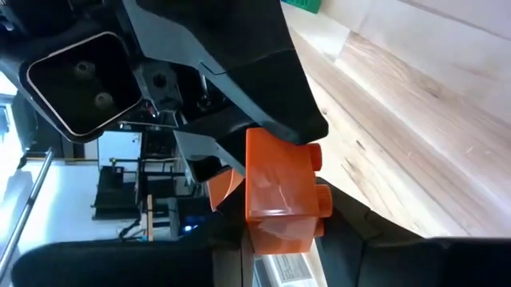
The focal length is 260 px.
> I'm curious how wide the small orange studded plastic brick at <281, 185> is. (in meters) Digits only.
0.025
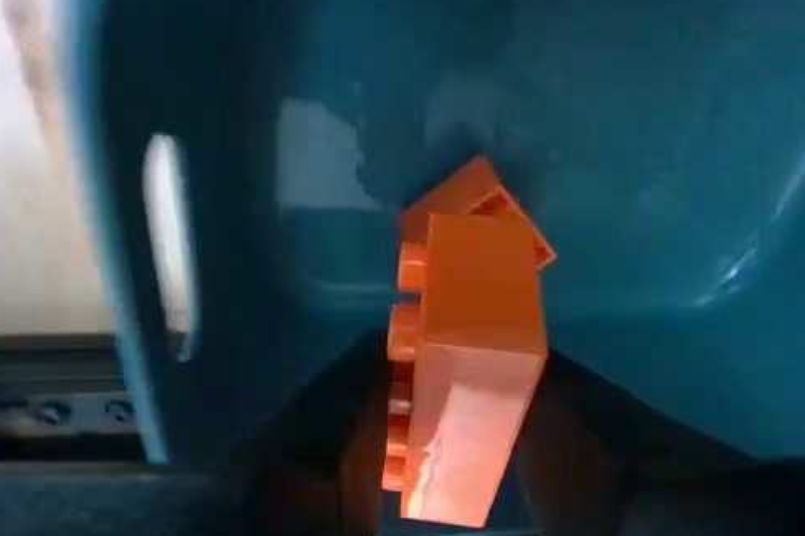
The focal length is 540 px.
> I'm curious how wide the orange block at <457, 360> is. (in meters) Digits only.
0.020
